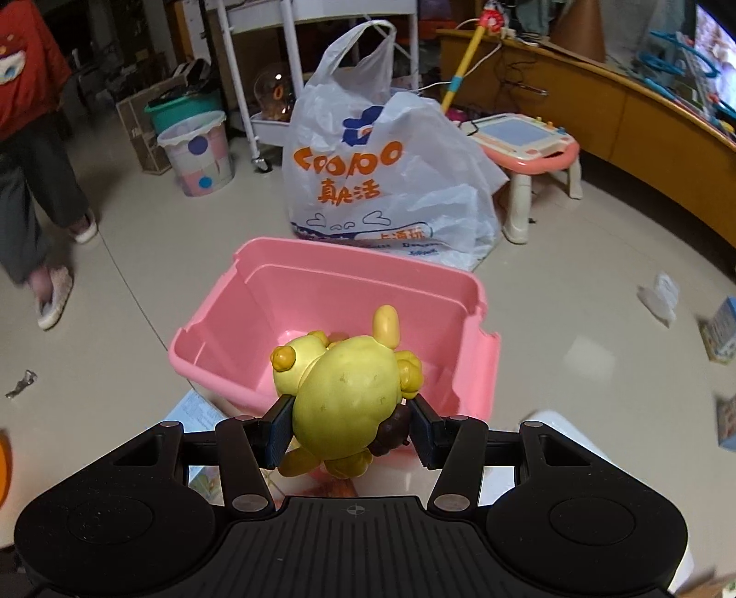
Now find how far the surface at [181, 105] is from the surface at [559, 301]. I'd say 99.2cm.
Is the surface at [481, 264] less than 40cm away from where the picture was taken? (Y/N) N
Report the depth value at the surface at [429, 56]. It's 92.0cm away.
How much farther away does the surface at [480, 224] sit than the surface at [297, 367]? by 38.3cm
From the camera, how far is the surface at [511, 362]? Estimated at 43.0cm.
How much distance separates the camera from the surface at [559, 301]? It's 48.8cm away.
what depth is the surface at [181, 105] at 70.1cm.
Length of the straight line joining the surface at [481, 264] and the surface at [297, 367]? Around 49.1cm, point to point.
